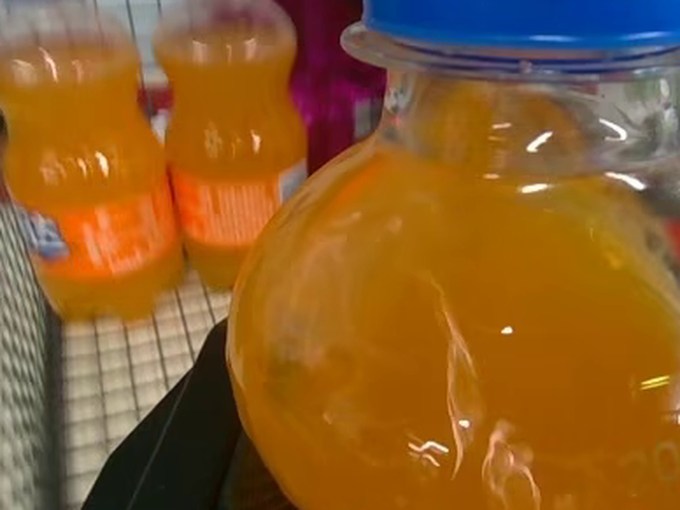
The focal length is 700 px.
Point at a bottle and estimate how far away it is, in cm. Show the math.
Pixel: (55, 62)
Opposite edges: (6, 142), (140, 107)
Size in pixels = √((140 − 6)² + (142 − 107)²) = 138 px
Real size ≈ 5.5 cm
Depth = focal length × real size / size in pixels = 700 × 5.5 / 138 = 27.9 cm
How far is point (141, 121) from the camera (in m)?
0.283
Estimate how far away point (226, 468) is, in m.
0.064
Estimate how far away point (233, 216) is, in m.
0.308
